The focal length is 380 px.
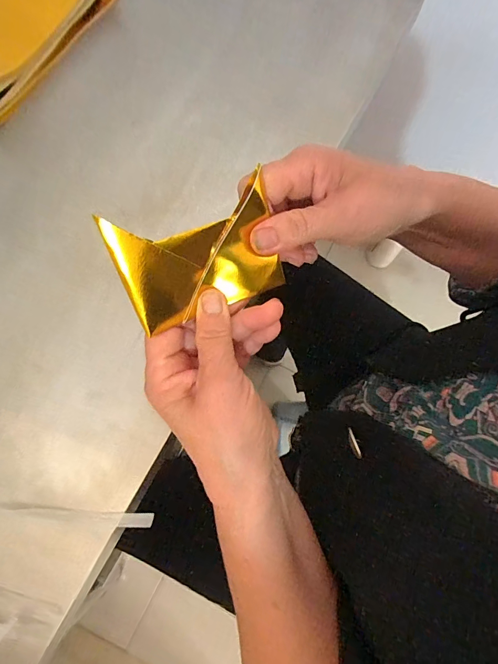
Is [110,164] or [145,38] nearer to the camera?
[110,164]

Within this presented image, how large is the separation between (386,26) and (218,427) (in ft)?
1.445

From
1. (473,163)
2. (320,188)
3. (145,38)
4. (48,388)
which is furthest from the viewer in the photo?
(473,163)

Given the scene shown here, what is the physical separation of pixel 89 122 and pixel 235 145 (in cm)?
14.4

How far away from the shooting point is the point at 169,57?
0.385m

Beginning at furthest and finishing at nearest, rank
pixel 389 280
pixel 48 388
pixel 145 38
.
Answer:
pixel 389 280
pixel 145 38
pixel 48 388

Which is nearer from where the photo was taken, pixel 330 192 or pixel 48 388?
pixel 330 192

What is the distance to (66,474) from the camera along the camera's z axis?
270mm

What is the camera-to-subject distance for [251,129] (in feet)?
1.149

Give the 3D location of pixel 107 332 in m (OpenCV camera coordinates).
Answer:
(-0.112, 0.000, 0.299)

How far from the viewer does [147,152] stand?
1.152ft

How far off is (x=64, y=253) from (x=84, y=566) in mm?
234

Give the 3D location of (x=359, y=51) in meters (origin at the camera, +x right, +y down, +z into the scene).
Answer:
(0.114, -0.290, 0.390)

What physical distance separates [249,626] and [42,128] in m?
0.434

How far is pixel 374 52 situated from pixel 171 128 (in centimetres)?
22.4

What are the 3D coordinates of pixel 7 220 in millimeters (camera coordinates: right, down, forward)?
(-205, -95, 321)

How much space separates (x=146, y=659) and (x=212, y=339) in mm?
1007

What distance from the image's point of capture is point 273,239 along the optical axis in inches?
9.08

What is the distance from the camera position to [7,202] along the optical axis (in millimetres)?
325

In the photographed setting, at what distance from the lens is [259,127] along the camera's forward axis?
1.149ft

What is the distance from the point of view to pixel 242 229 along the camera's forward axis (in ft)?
0.782

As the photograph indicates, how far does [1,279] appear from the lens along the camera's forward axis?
0.309 metres
